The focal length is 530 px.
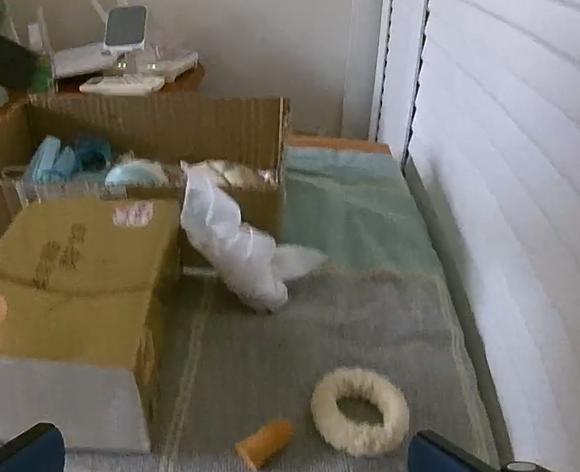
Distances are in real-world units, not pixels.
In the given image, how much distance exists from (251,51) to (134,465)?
0.90m

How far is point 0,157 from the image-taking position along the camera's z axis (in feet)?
1.22

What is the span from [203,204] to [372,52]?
774 millimetres

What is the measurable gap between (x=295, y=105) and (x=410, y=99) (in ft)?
1.79

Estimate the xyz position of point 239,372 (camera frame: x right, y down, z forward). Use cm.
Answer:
(-2.5, 6.8, 26.3)

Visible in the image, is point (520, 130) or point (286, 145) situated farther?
point (286, 145)

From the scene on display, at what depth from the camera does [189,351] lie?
274mm

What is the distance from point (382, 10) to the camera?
900mm

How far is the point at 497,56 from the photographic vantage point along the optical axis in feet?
1.00

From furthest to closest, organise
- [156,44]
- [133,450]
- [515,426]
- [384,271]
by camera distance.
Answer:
[156,44], [384,271], [515,426], [133,450]

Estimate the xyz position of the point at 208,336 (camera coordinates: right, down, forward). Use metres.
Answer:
(-0.044, 0.054, 0.283)

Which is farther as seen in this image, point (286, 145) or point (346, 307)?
point (286, 145)

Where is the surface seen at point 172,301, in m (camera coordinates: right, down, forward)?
(-0.065, 0.036, 0.289)

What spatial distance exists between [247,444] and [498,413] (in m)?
0.14

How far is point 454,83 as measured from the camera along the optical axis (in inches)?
15.56

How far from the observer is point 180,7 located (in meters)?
0.94

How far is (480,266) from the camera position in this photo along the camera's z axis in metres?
0.33

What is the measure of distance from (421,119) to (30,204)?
358mm

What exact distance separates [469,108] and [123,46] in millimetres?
582

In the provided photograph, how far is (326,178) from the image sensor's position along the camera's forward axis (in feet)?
1.48

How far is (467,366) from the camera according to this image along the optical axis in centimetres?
28.1

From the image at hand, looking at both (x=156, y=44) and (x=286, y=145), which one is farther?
(x=156, y=44)

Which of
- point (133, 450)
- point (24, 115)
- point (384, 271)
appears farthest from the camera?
point (24, 115)
